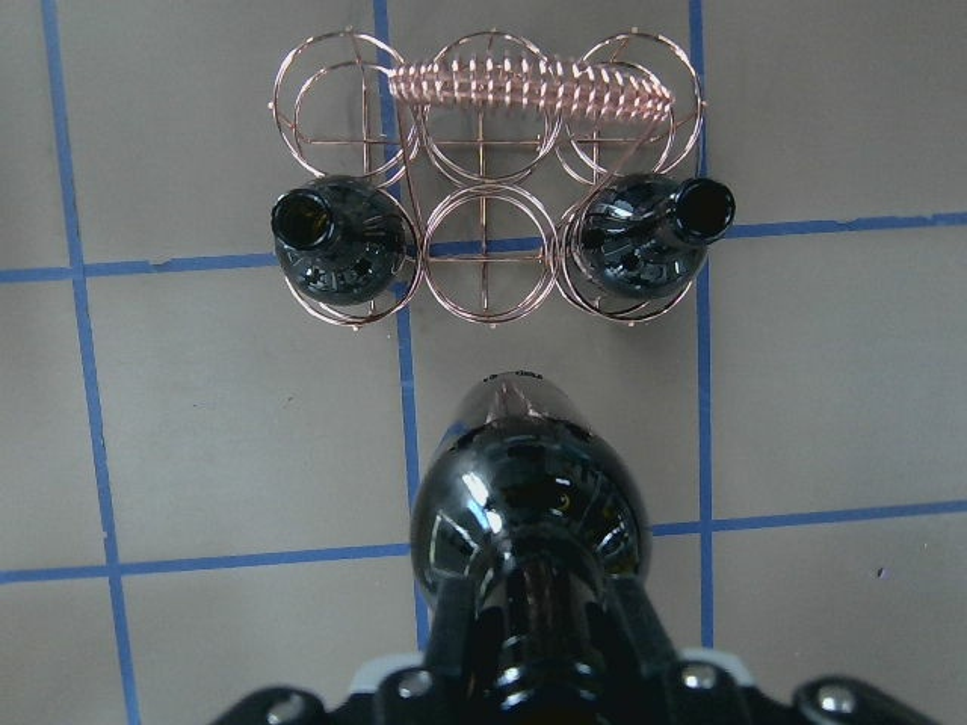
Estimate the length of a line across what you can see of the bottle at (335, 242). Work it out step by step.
Actual size ≈ 7.1 cm
Opposite edges: (283, 269), (399, 211)
Apparent size = √((399 - 283)² + (269 - 211)²) = 130 px
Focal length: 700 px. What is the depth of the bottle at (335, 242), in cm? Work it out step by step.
Distance from the camera = focal length × actual size / apparent size = 700 × 7.1 / 130 = 38.2 cm
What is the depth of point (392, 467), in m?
0.560
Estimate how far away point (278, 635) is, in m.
0.573
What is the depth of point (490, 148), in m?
0.532
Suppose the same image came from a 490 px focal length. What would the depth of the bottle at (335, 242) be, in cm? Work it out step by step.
Distance from the camera = focal length × actual size / apparent size = 490 × 7.1 / 130 = 26.8 cm
